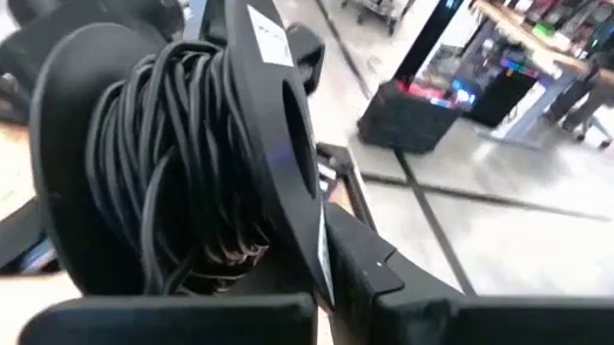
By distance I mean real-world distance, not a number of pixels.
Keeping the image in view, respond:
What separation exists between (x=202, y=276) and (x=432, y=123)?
2415mm

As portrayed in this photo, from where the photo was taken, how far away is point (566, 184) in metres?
3.005

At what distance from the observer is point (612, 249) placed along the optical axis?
2530 mm

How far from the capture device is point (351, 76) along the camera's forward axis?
10.262 feet

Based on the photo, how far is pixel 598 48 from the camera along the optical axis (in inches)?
112.71

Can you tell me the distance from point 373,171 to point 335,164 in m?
1.550

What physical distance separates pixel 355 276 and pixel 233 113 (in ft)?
0.142

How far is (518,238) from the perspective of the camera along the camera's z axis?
2.251 m

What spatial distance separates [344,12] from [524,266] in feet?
10.923

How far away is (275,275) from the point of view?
6.6cm

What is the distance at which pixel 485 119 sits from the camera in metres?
3.185

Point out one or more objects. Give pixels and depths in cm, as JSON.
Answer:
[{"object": "black spool", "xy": [189, 151], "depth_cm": 8.6}]

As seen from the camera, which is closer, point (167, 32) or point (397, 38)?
point (167, 32)

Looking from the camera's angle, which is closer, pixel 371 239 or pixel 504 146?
pixel 371 239

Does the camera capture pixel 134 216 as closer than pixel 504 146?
Yes

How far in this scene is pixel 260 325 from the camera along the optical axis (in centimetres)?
3.3

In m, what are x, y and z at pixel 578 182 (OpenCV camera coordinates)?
(2.130, 0.076, 3.113)

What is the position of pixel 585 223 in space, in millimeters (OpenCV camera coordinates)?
(1863, 341, 2665)
